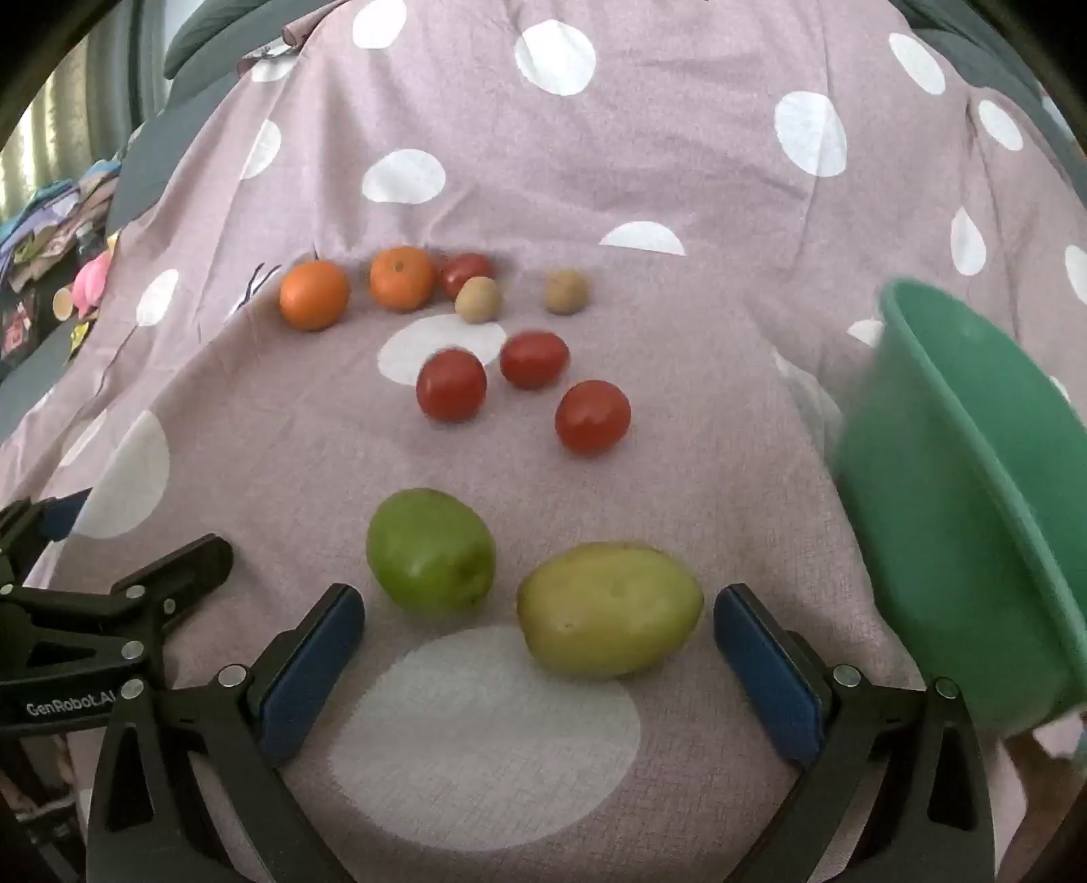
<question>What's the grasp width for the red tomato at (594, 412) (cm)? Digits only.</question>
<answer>2.8</answer>
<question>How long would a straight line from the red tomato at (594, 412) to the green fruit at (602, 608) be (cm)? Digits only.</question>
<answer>7.6</answer>
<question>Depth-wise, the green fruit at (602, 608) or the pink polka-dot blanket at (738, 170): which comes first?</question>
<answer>green fruit</answer>
